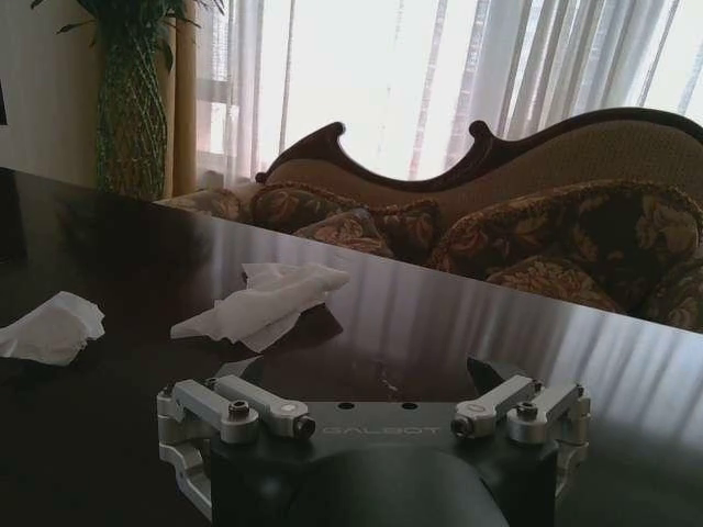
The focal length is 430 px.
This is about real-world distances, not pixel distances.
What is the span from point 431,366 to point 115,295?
0.813 feet

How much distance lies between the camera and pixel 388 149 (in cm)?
226.8

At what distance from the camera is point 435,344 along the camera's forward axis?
12.94 inches

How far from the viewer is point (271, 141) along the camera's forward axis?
2.475m

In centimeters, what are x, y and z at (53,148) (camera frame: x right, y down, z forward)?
(-167.8, -67.0, 242.7)

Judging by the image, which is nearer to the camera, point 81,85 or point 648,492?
point 648,492

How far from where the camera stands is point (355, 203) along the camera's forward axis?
1589 millimetres

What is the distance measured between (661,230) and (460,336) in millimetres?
1165

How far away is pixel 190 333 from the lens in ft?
0.947

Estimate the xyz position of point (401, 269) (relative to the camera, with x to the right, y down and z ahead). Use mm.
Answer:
(59, 4, 466)

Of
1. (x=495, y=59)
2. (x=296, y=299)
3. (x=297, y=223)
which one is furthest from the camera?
(x=495, y=59)

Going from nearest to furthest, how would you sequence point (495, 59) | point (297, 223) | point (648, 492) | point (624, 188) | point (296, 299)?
point (648, 492)
point (296, 299)
point (624, 188)
point (297, 223)
point (495, 59)

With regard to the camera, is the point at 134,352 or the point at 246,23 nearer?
the point at 134,352

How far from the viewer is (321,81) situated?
7.477 feet

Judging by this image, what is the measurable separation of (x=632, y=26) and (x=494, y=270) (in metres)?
1.348

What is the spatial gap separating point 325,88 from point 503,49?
35.22 inches

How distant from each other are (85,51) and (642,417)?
3062 millimetres

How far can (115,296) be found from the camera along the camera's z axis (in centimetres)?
33.4

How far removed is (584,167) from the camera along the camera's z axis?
1.400 m

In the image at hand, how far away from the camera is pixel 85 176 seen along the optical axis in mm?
2655

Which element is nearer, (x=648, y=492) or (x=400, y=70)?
(x=648, y=492)

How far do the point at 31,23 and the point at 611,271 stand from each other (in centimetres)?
283.3

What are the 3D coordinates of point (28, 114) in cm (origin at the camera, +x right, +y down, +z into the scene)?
(-169.2, -80.3, 225.4)
